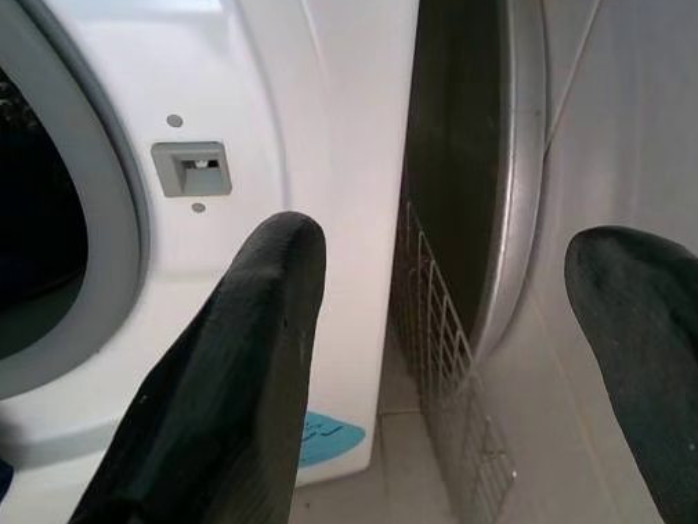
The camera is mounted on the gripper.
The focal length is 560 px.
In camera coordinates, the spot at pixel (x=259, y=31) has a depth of 7 inches.
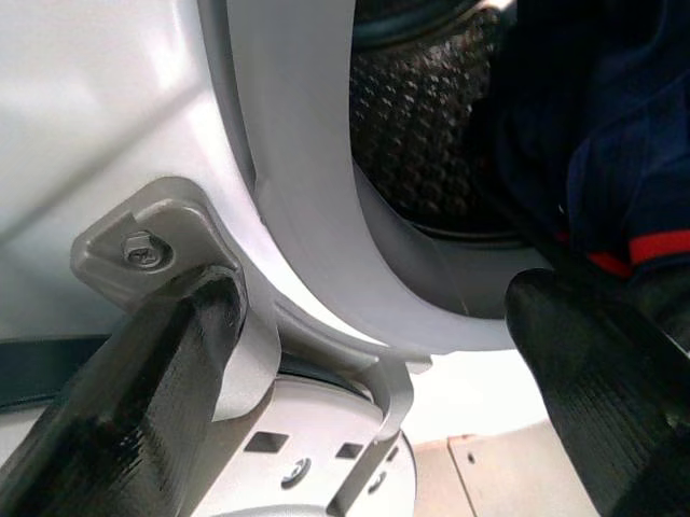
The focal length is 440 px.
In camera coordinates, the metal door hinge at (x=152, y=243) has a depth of 4 inches.
